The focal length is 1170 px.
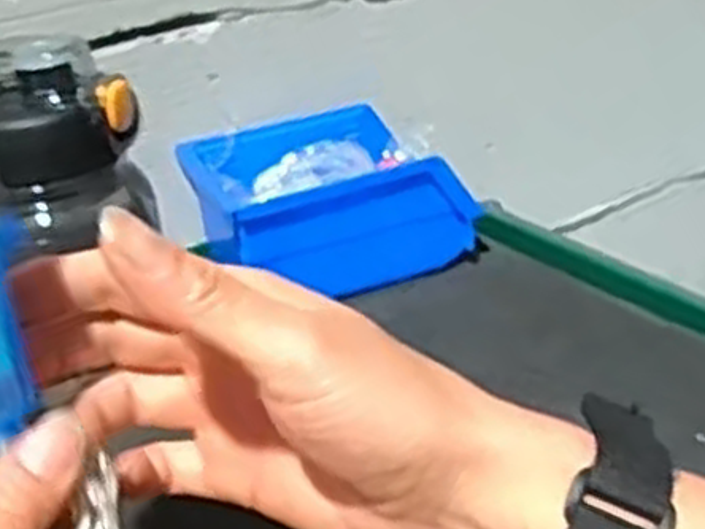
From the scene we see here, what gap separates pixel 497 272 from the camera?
641 mm

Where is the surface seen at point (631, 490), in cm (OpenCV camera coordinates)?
(7.3, 5.9, 30.6)

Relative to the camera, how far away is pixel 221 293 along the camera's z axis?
0.29 metres

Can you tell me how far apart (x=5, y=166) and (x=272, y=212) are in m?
0.14

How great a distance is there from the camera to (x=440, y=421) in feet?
1.00

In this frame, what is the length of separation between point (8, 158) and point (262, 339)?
248 millimetres

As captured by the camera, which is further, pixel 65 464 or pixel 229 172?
pixel 229 172

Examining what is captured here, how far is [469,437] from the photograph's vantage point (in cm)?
30.9

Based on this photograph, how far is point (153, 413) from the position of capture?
0.37 metres

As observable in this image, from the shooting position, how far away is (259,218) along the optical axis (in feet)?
1.94

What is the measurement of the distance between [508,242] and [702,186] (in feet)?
1.18

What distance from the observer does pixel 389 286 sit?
0.64m

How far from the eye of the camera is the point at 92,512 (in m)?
0.31

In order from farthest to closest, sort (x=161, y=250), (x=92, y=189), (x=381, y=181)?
(x=381, y=181) → (x=92, y=189) → (x=161, y=250)

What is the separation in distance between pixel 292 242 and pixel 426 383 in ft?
0.97

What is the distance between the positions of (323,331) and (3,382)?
0.09 meters

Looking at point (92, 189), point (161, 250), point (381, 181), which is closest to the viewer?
point (161, 250)

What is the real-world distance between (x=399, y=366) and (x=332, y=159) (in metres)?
0.34

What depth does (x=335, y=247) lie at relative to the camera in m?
0.61

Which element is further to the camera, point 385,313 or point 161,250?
point 385,313

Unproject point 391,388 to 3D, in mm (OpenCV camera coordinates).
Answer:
(10, 32, 304)

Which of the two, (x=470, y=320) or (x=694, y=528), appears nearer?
(x=694, y=528)

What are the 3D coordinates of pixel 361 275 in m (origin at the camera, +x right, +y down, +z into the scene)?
(0.005, 0.006, 0.625)
